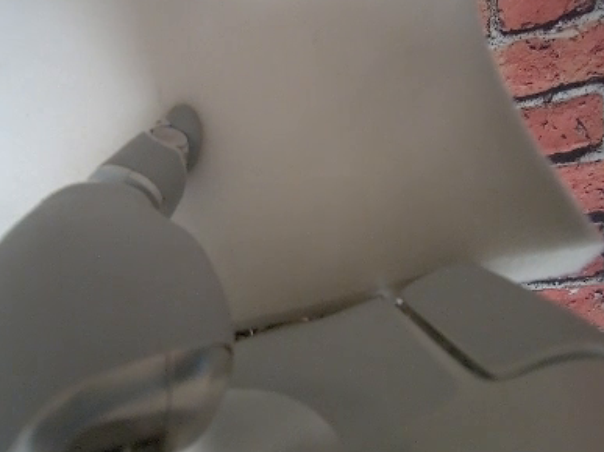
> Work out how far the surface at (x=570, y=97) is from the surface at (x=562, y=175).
It's about 3.1 inches.
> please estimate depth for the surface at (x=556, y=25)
Approximately 18.1 inches.
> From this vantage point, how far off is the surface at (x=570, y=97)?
Maybe 18.4 inches.
